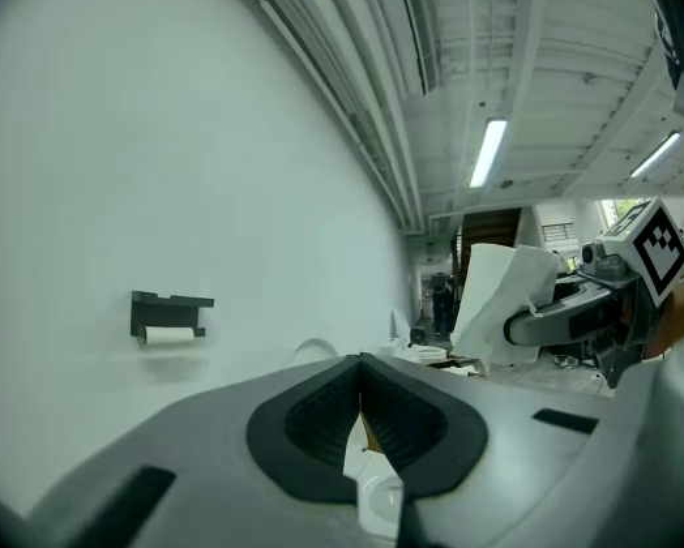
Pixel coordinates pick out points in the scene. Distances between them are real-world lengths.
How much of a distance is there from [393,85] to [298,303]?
1572mm

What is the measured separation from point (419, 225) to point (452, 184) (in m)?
1.09

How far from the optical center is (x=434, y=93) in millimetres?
1289

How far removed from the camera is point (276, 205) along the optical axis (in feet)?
2.53

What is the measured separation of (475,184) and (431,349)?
2.27 meters

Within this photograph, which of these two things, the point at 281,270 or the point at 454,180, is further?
the point at 454,180

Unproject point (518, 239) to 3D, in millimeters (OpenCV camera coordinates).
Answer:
(3792, -675, 3296)

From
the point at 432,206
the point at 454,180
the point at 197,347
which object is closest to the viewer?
the point at 197,347

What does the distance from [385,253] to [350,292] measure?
4.164 ft

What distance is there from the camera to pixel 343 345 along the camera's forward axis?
1263 millimetres

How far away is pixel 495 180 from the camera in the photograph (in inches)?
92.12

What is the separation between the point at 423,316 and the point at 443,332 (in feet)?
1.93

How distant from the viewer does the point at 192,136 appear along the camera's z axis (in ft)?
1.38

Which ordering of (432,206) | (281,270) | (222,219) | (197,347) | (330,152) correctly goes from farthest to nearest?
1. (432,206)
2. (330,152)
3. (281,270)
4. (222,219)
5. (197,347)

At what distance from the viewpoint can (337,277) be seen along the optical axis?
125.5 cm

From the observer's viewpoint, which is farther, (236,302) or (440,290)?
(440,290)

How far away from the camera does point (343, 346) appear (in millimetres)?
1263

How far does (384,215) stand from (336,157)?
4.839ft

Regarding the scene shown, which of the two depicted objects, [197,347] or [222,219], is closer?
[197,347]

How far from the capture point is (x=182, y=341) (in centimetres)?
35.2

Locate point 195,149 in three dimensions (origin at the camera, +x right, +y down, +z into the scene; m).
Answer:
(-0.435, -0.354, 0.435)

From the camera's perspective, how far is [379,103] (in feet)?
4.03

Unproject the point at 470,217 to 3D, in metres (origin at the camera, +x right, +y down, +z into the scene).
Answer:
(2.615, -1.124, 3.448)
